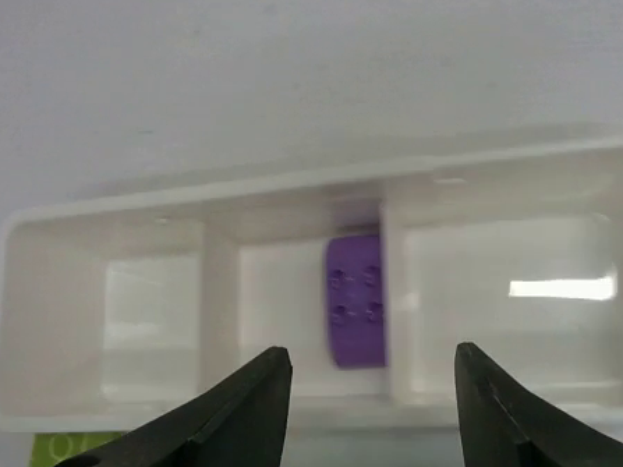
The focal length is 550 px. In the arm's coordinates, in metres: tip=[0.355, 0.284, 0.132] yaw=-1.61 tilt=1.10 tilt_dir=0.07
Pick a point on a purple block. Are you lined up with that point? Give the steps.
Purple block: pixel (356, 333)
Going straight down, the gripper lands at: (433, 375)
Gap right in the picture ≈ -0.029 m
Gap up in the picture ≈ 0.017 m
Picture right, in the arm's axes = (cos(yaw), sin(yaw)) = (cos(-1.61), sin(-1.61)) = (-0.039, -0.999)
Picture up, in the arm's axes = (-sin(yaw), cos(yaw)) = (0.999, -0.039)
Move = gap right × picture right + gap up × picture up = -0.029 × (-0.039, -0.999) + 0.017 × (0.999, -0.039) = (0.018, 0.028) m
Goal = tip + move = (0.355, 0.284) + (0.018, 0.028) = (0.373, 0.312) m
Distance to move = √(0.018² + 0.028²) = 0.033 m
Lined up (within 0.02 m)? 0.033 ≥ 0.02, so no
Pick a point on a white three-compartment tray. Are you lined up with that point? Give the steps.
White three-compartment tray: pixel (530, 253)
Going straight down, the gripper lands at: (433, 375)
Gap right in the picture ≈ 0.046 m
Gap up in the picture ≈ 0.053 m
Picture right, in the arm's axes = (cos(yaw), sin(yaw)) = (cos(-1.61), sin(-1.61)) = (-0.039, -0.999)
Picture up, in the arm's axes = (-sin(yaw), cos(yaw)) = (0.999, -0.039)
Move = gap right × picture right + gap up × picture up = 0.046 × (-0.039, -0.999) + 0.053 × (0.999, -0.039) = (0.051, -0.048) m
Goal = tip + move = (0.355, 0.284) + (0.051, -0.048) = (0.406, 0.236) m
Distance to move = √(0.051² + (-0.048)²) = 0.070 m
Lined up (within 0.02 m)? 0.070 ≥ 0.02, so no
